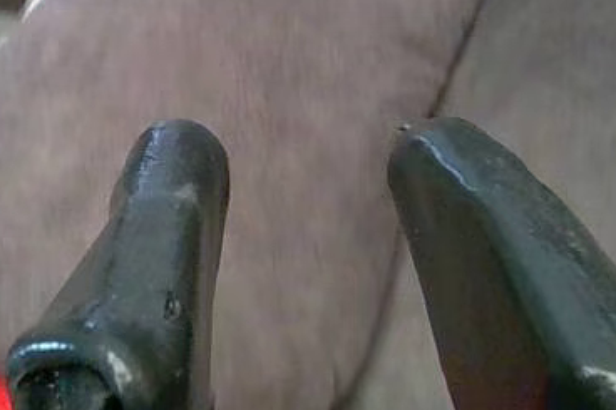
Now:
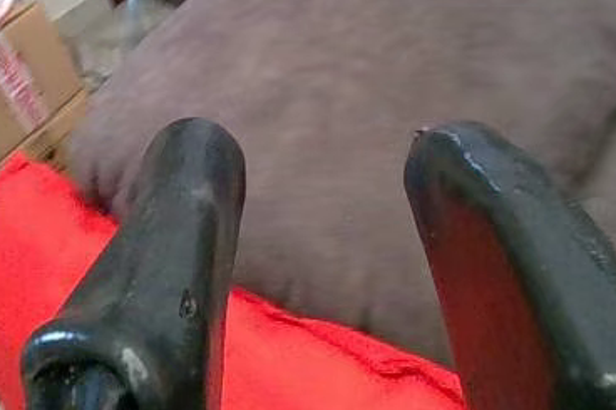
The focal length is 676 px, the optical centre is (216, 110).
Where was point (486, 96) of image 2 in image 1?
[294, 142]
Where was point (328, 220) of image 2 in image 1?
hidden
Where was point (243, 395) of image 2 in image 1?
out of view
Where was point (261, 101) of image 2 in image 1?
[60, 196]
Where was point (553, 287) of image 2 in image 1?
on the gripper
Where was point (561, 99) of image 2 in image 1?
[370, 124]
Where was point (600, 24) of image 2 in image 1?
[397, 32]
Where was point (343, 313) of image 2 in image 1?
out of view
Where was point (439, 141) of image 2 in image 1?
on the gripper
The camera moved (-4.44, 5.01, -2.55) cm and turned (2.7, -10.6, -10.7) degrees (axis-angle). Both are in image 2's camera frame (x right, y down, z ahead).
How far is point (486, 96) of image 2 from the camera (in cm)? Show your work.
Match in image 1: (294, 142)
Lens distortion: small
Corrected for the turn = (294, 142) rotated by (-2.7, 10.6, 10.7) degrees = (414, 202)
Disparity in y = 202 − 96 = 106 px
Pixels from centre = 202 − 110 = 92 px
Depth = (focal length × move down − pixels from centre × move ahead) ÷ disparity = (676 × 5.01 − 92 × (-2.55)) ÷ 106 = (3386.76 − (-234.6)) ÷ 106 = 3621.36 ÷ 106 = 34.2 cm
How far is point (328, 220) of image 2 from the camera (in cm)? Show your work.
Match in image 1: hidden, so can't triangulate
Depth by eye ≈ 30.6 cm
